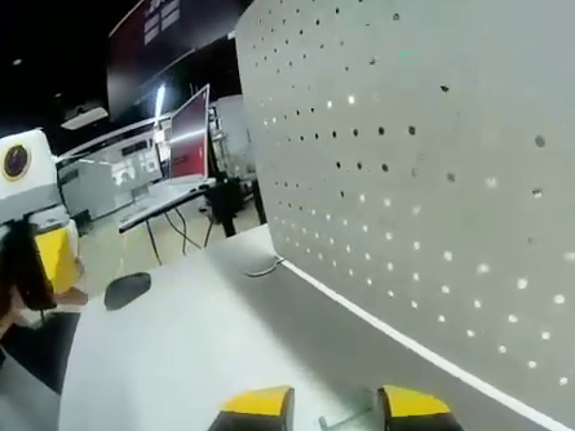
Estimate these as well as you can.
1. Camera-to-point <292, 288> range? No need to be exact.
I'd estimate 13 inches.
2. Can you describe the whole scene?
A white work surface runs alongside a tall, pale panel full of holes, and two yellow-tipped gripper fingers reach in from the bottom with a thin green piece near them. On the left there is a white device with a dark round part and a yellow piece below it. Behind them are a screen, some cables and a dark ceiling with lights.
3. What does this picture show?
A gripper with yellow-tipped fingers is over a white surface beside a tall perforated panel, with a small green item between the fingers.
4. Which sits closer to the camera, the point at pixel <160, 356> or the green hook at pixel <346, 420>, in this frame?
The green hook.
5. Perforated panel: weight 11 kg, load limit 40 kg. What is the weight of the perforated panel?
11 kg
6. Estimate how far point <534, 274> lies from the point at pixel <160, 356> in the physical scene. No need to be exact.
Roughly 13 inches.
